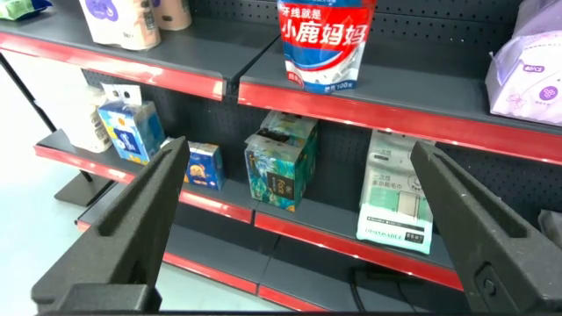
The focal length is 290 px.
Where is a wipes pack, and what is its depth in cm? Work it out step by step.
Position in the image: (527, 75)
Endpoints: (523, 34), (523, 119)
Apparent span = 119 - 34 = 85 px
True span ≈ 12.2 cm
Distance from the camera = focal length × true span / apparent span = 290 × 12.2 / 85 = 41.6 cm
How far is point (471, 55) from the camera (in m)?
0.589
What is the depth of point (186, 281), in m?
1.055
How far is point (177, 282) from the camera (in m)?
1.054
